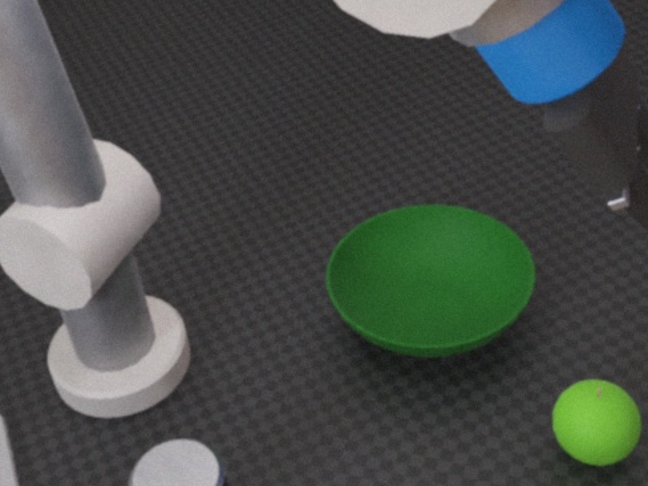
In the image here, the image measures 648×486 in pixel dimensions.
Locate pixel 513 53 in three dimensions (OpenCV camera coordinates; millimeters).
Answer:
(94, -94, 527)

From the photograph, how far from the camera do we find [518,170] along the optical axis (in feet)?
3.951

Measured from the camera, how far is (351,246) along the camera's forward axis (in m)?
1.071

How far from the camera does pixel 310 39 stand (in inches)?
57.70

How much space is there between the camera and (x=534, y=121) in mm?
1270

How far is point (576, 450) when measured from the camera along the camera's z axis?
0.881 m

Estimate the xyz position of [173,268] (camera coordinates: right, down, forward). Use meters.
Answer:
(-0.164, 0.028, 1.137)

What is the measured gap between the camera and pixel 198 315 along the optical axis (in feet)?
3.545

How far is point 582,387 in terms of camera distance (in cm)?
89.2

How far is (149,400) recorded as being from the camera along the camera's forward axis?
0.985 metres

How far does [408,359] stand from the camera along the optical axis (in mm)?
1011

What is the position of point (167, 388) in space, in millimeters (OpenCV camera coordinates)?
(-148, 138, 996)
